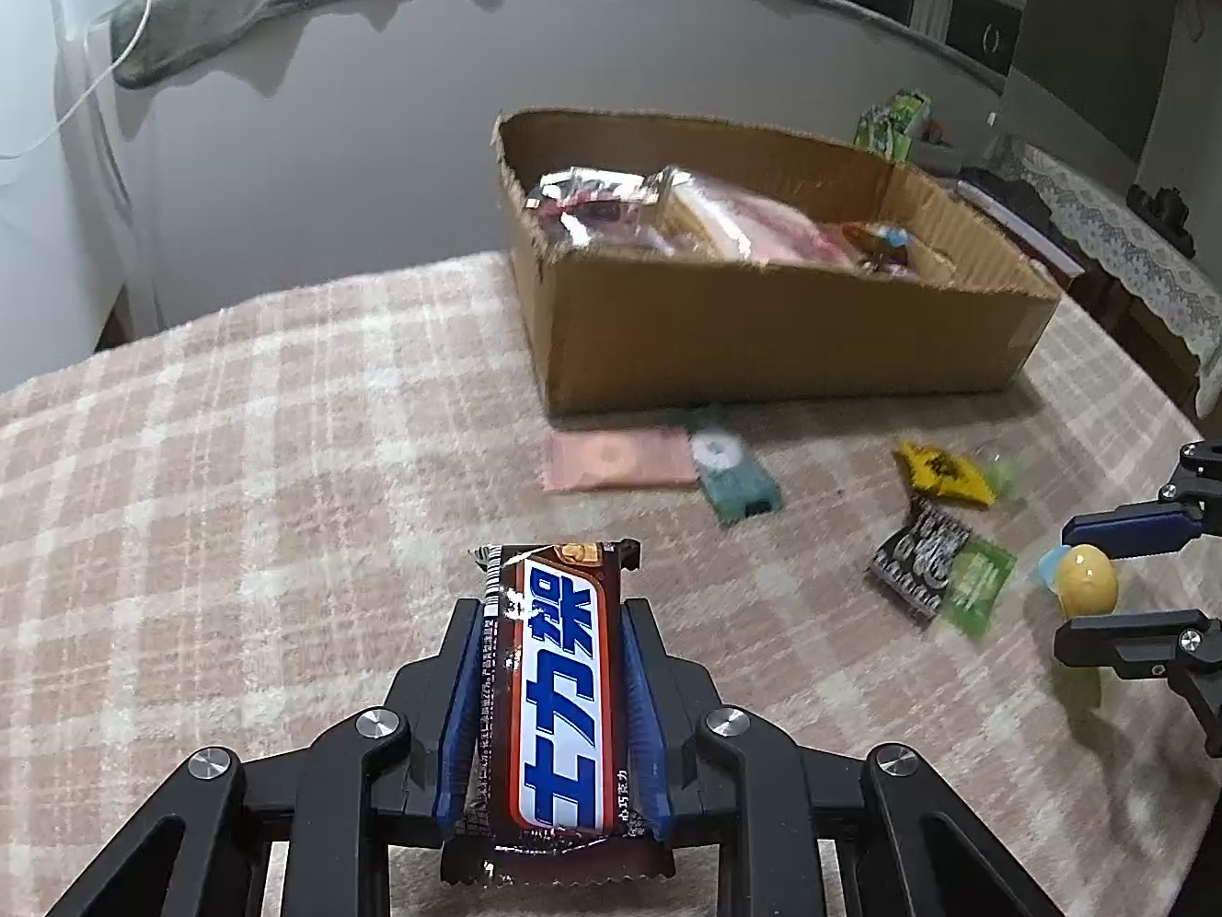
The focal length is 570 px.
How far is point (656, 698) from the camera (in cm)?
8.6
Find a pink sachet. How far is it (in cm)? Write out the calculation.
Position in the image: (647, 458)
Opposite edges: (544, 462), (691, 456)
Apparent size = sqrt((691 - 544)^2 + (462 - 456)^2) = 147 px
Physical size ≈ 4.8 cm
Depth = focal length * physical size / apparent size = 570 * 4.8 / 147 = 18.6 cm
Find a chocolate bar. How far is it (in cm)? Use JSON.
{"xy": [550, 815], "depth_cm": 8.5}
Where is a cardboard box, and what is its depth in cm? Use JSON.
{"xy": [621, 329], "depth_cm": 16.5}
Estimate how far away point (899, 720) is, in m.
0.125
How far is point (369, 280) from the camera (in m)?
0.251
